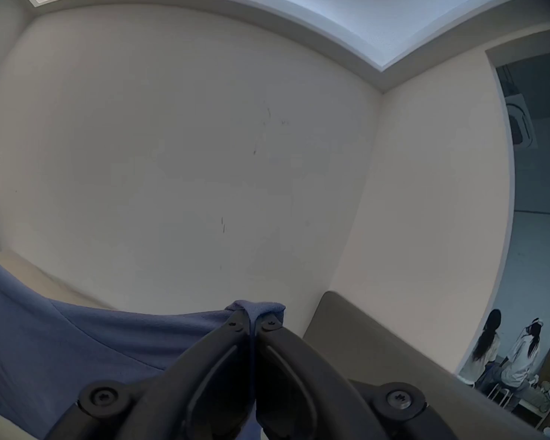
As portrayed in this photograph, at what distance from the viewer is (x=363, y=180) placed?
3.917ft

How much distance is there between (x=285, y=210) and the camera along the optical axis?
1069mm

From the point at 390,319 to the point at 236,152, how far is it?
3.338ft

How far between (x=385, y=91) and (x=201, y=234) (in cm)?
152.3

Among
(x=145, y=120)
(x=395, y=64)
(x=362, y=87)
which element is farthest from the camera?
(x=362, y=87)

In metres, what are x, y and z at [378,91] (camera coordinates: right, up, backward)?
(0.758, 0.911, -1.222)

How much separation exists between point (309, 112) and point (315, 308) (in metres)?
1.109

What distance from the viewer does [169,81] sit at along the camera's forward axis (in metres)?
0.862

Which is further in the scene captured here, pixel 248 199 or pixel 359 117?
pixel 359 117

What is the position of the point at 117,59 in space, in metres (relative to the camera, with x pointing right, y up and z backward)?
(-0.881, 0.949, -0.749)

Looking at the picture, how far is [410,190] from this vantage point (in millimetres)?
869

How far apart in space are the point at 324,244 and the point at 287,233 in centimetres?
22.4

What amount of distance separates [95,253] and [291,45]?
5.456 feet

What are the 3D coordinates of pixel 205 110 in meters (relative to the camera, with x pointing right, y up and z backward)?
(-0.339, 0.551, -0.929)

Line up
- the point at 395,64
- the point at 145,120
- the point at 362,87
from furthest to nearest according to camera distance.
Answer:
the point at 362,87 > the point at 395,64 > the point at 145,120

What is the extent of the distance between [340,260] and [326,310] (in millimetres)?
295

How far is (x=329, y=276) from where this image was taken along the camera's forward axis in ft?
3.808

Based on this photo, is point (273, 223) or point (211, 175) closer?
point (211, 175)

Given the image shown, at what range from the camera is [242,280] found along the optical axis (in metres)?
1.025

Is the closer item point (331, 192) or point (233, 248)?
point (233, 248)

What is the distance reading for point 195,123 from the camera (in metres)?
0.921

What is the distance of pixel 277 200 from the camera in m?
1.055

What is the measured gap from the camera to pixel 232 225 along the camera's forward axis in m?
0.999
